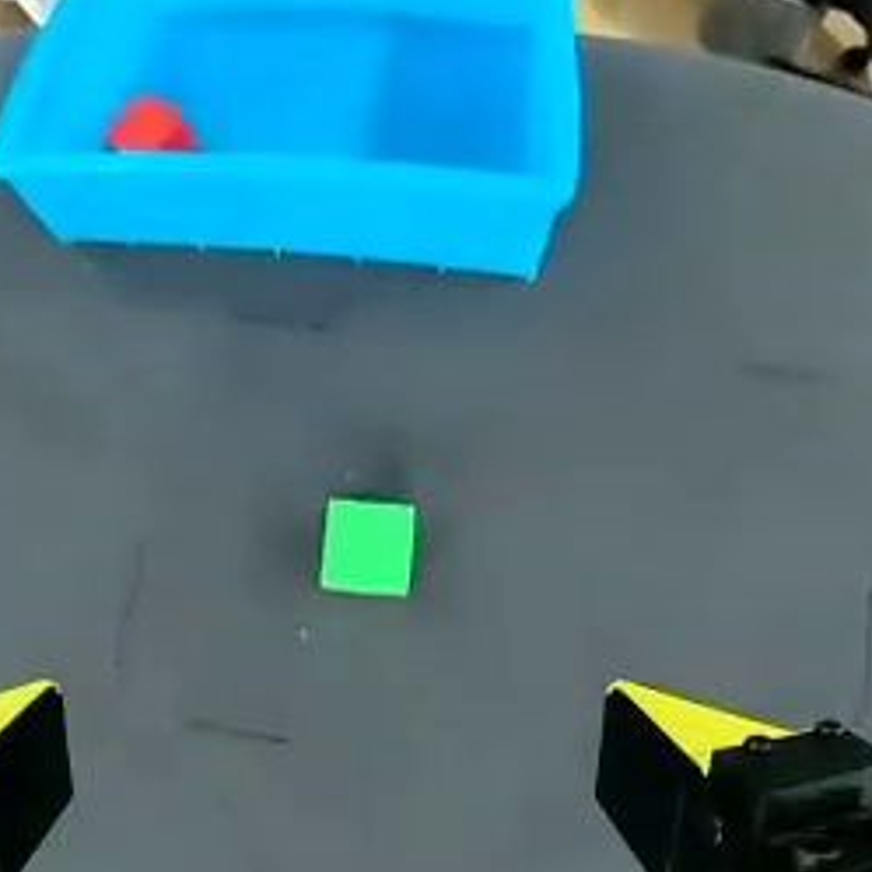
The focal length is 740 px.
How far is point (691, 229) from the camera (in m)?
0.295
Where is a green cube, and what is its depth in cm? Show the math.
Location: (365, 544)
Edges: (319, 543), (417, 552)
Size in the image = √((417 - 319)² + (552 - 543)²) = 98 px
True size ≈ 3.2 cm
Distance = focal length × true size / size in the image = 740 × 3.2 / 98 = 24.2 cm
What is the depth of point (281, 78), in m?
0.329
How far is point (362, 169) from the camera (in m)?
0.233
